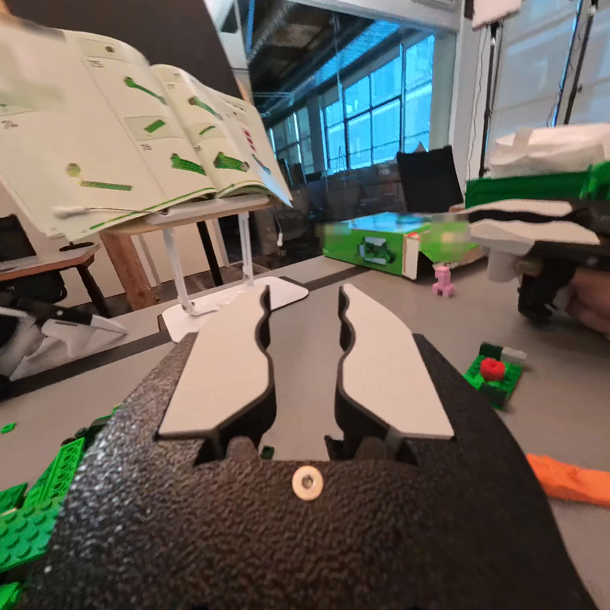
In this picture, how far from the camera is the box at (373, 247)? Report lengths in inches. 19.4
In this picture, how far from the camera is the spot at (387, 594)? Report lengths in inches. 1.5
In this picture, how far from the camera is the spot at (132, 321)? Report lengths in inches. 17.4
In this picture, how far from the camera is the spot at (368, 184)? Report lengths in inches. 156.5
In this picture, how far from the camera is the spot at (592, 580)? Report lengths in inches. 4.2
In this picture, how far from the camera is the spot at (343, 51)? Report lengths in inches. 153.9
